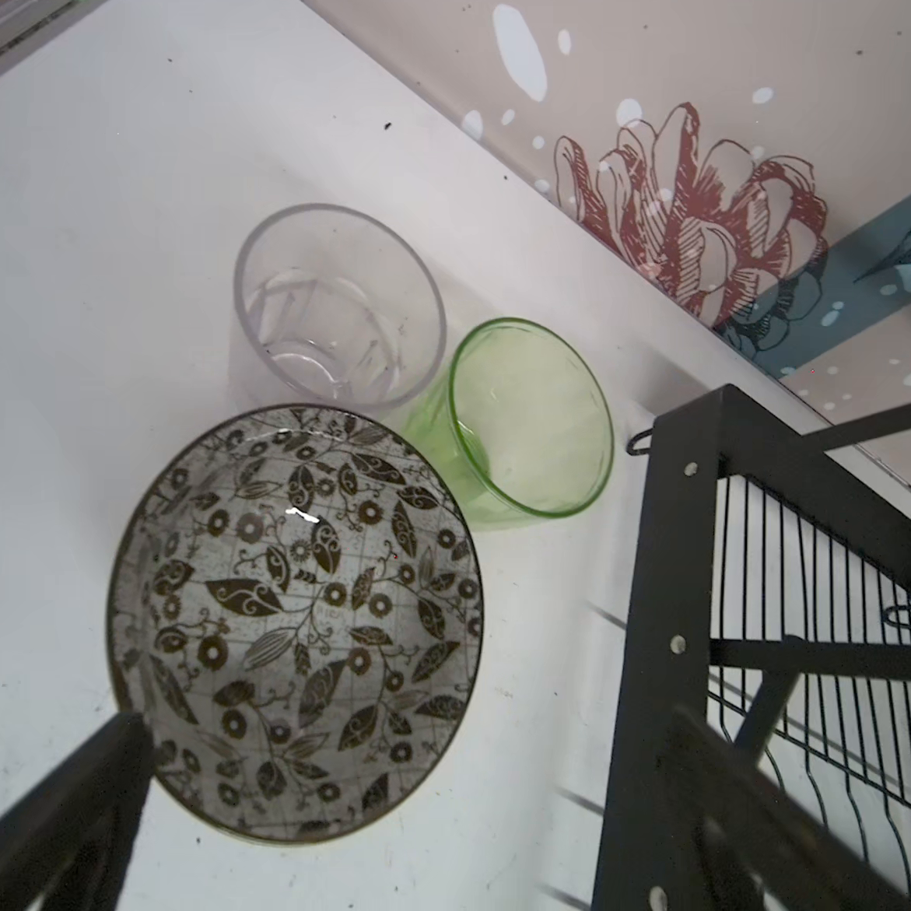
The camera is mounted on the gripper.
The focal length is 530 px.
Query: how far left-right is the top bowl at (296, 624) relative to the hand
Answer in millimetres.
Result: My estimate is 38 millimetres to the left.
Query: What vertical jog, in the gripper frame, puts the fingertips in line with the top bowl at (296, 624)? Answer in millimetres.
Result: Go 63 millimetres down.
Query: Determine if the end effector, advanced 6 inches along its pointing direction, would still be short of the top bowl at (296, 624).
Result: No
